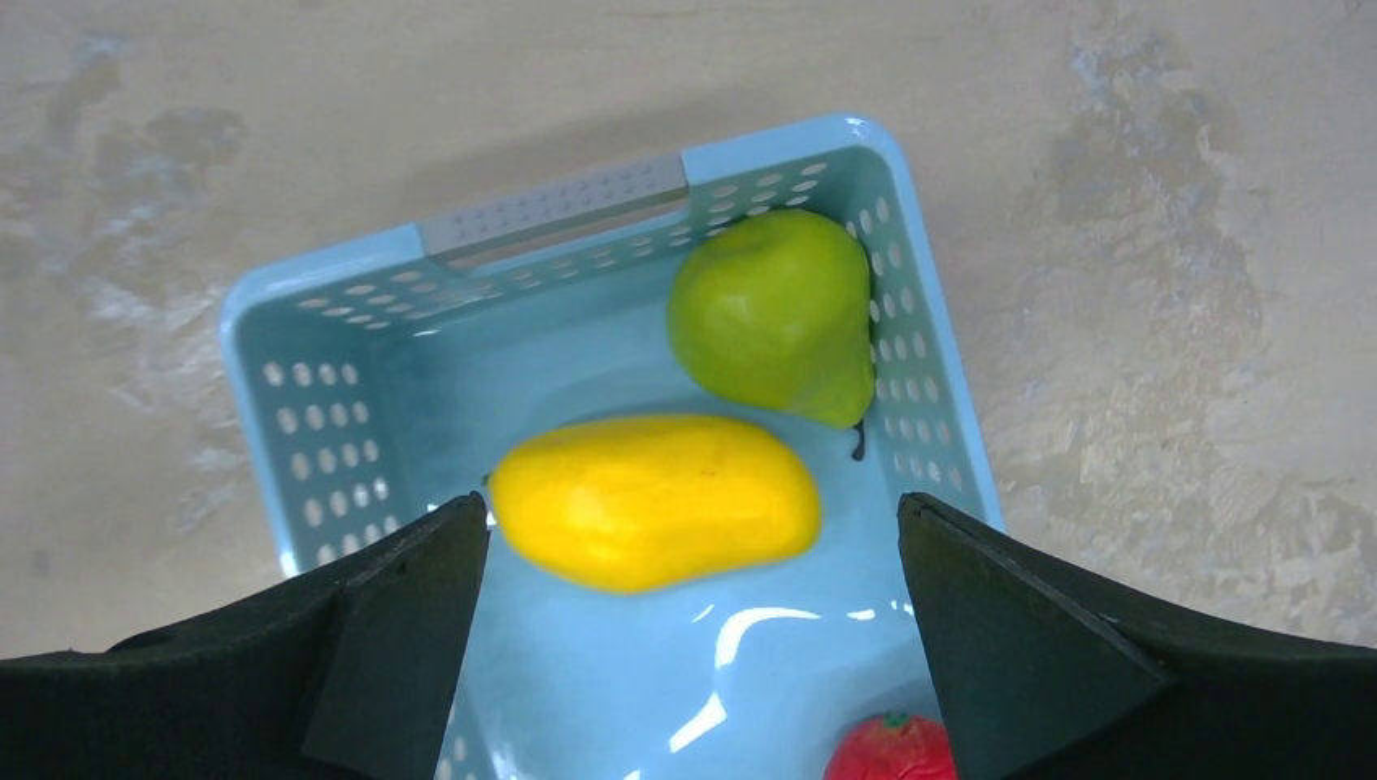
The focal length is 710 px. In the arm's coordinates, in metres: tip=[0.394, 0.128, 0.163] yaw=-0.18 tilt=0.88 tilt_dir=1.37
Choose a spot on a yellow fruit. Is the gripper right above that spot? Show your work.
Yellow fruit: pixel (651, 502)
Where the gripper would land: (688, 495)
Error right in the picture ≈ -0.013 m
Error up in the picture ≈ -0.002 m
Picture right, in the arm's axes = (cos(yaw), sin(yaw)) = (cos(-0.18), sin(-0.18)) = (0.984, -0.179)
Picture up, in the arm's axes = (-sin(yaw), cos(yaw)) = (0.179, 0.984)
Move = error right * picture right + error up * picture up = -0.013 * (0.984, -0.179) + (-0.002) * (0.179, 0.984) = (-0.013, 0.000) m
Target = tip + move = (0.394, 0.128) + (-0.013, 0.000) = (0.381, 0.128) m
Length of the move = sqrt((-0.013)^2 + 0.000^2) = 0.013 m
Lined up (within 0.02 m)? 0.013 < 0.02, so yes
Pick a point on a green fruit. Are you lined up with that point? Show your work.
Green fruit: pixel (772, 283)
Where the gripper would land: (688, 495)
Error right in the picture ≈ 0.025 m
Error up in the picture ≈ 0.068 m
Picture right, in the arm's axes = (cos(yaw), sin(yaw)) = (cos(-0.18), sin(-0.18)) = (0.984, -0.179)
Picture up, in the arm's axes = (-sin(yaw), cos(yaw)) = (0.179, 0.984)
Move = error right * picture right + error up * picture up = 0.025 * (0.984, -0.179) + 0.068 * (0.179, 0.984) = (0.037, 0.062) m
Target = tip + move = (0.394, 0.128) + (0.037, 0.062) = (0.431, 0.190) m
Length of the move = sqrt(0.037^2 + 0.062^2) = 0.072 m
Lined up (within 0.02 m)? 0.072 >= 0.02, so no
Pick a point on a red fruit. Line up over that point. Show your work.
Red fruit: pixel (897, 748)
Where the gripper would land: (688, 495)
Error right in the picture ≈ 0.074 m
Error up in the picture ≈ -0.090 m
Picture right, in the arm's axes = (cos(yaw), sin(yaw)) = (cos(-0.18), sin(-0.18)) = (0.984, -0.179)
Picture up, in the arm's axes = (-sin(yaw), cos(yaw)) = (0.179, 0.984)
Move = error right * picture right + error up * picture up = 0.074 * (0.984, -0.179) + (-0.090) * (0.179, 0.984) = (0.057, -0.102) m
Target = tip + move = (0.394, 0.128) + (0.057, -0.102) = (0.451, 0.026) m
Length of the move = sqrt(0.057^2 + (-0.102)^2) = 0.117 m
Already lined up (within 0.02 m)? 0.117 >= 0.02, so no
